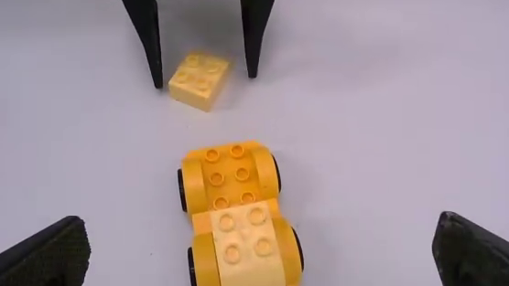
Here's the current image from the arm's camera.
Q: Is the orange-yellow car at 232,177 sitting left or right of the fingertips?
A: Left for the orange-yellow car at 232,177.
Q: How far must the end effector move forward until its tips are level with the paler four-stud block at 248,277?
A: 5.0 cm more.
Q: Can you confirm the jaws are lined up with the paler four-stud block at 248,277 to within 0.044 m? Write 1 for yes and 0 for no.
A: 0
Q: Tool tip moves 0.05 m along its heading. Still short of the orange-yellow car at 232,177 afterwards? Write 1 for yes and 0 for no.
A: 1
